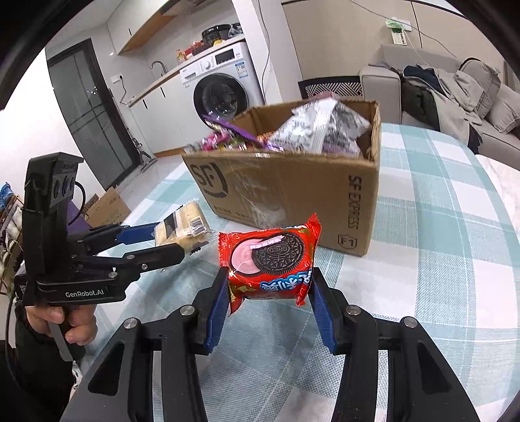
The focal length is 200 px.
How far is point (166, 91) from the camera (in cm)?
154.0
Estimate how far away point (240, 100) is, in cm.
133.3
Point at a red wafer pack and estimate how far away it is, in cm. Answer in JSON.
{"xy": [269, 264], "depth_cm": 10.6}
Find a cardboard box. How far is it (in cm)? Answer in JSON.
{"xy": [260, 189], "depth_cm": 19.1}
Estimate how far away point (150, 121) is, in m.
1.98
